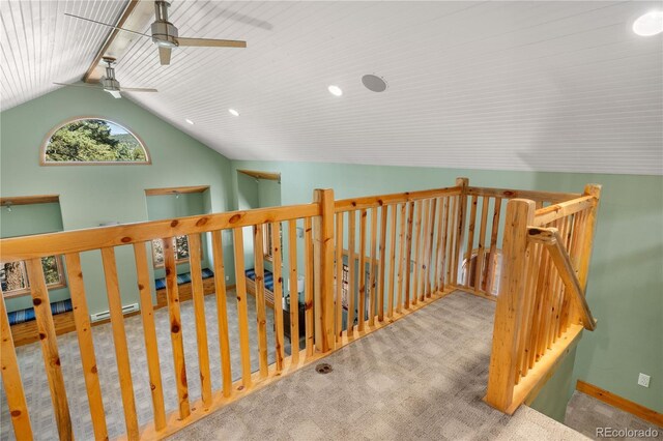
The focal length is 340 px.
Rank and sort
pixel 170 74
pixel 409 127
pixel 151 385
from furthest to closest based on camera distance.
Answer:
pixel 170 74, pixel 409 127, pixel 151 385

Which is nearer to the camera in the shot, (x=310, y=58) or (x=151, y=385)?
(x=151, y=385)

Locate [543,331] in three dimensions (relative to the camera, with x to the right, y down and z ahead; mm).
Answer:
(1342, 706, 2129)

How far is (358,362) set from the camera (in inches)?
83.6

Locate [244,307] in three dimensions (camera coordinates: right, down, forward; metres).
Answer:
(-0.46, 0.46, 1.78)

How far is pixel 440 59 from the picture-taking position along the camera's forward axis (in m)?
2.64

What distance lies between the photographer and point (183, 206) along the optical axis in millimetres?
8992

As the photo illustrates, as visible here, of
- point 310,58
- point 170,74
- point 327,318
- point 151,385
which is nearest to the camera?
point 151,385

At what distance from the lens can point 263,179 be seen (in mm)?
9359

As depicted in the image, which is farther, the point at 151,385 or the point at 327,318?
the point at 327,318

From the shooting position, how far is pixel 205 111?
5902 millimetres

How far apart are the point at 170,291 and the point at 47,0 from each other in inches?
91.3

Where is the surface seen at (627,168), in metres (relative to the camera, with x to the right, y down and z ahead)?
(2.71, -0.48, 3.08)

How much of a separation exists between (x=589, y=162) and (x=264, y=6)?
3.27m

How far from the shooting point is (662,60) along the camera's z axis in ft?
6.57

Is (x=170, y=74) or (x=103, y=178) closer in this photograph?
(x=170, y=74)

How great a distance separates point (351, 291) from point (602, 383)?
10.3ft

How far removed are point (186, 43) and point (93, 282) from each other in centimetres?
626

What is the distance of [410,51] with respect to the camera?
2656 millimetres

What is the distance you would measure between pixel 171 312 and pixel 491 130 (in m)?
3.27

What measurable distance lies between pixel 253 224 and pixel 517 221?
1.25 m

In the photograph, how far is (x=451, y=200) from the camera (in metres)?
3.14

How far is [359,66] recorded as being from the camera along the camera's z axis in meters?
3.10
